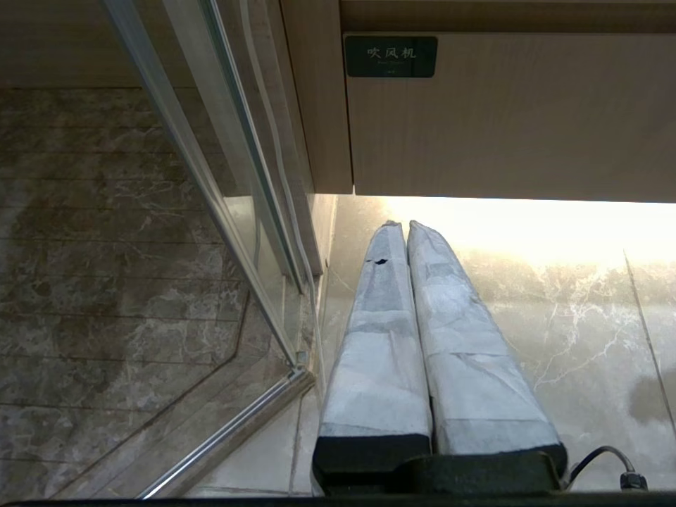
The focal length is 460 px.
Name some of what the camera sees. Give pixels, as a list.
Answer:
- glass door (222, 210)

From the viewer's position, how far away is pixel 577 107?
531 mm

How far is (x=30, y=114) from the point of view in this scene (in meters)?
1.135

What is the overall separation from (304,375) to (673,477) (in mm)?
547

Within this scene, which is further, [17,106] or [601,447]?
[17,106]

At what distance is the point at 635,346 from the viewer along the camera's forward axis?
752 mm

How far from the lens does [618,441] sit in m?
0.676

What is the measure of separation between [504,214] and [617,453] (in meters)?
0.463

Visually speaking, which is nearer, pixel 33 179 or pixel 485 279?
pixel 485 279

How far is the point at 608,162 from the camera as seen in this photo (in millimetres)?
598

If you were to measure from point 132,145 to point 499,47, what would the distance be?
2.786 ft

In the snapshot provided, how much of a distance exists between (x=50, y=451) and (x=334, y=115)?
0.630 meters

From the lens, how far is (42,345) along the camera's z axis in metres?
0.786

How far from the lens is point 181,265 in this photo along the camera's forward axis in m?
0.863

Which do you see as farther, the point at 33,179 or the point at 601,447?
the point at 33,179

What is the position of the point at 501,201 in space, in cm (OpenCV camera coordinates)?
(33.5, -10.6, 92.9)

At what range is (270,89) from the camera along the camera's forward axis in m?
0.477

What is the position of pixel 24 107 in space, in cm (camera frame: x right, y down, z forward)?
(-74.5, -34.9, 114.9)
